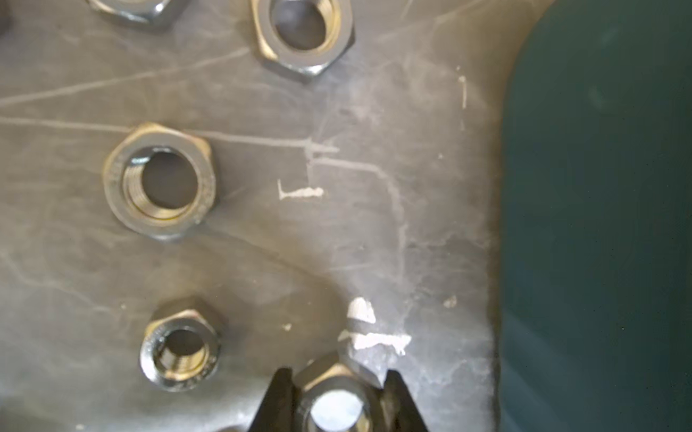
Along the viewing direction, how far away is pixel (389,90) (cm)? I'd estimate 10.1 centimetres.
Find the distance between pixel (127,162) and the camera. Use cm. Roughly 7.8 centimetres from the viewpoint.
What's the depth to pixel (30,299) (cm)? Approximately 8.7 centimetres.
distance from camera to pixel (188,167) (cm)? It's 8.9 centimetres away.
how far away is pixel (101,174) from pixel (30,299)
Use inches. Roughly 1.4 inches.
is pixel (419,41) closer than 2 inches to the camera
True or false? false
